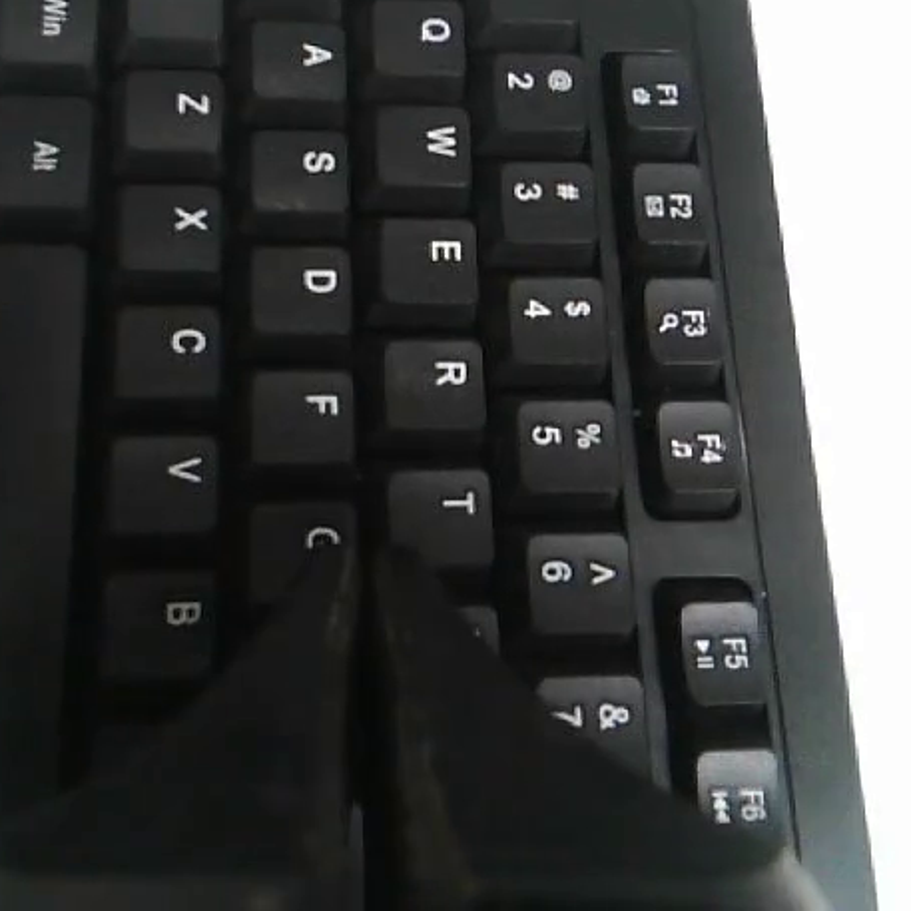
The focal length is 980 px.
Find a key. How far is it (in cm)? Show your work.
Position in the image: (36, 138)
Opposite edges: (32, 236), (36, 98)
Size in pixels = √((36 - 32)² + (236 - 98)²) = 138 px
Physical size ≈ 2.2 cm
Depth = focal length × physical size / size in pixels = 980 × 2.2 / 138 = 15.6 cm
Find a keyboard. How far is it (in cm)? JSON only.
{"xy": [254, 262], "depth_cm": 14.5}
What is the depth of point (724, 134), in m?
0.159
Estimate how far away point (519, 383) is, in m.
0.146
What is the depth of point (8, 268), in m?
0.143
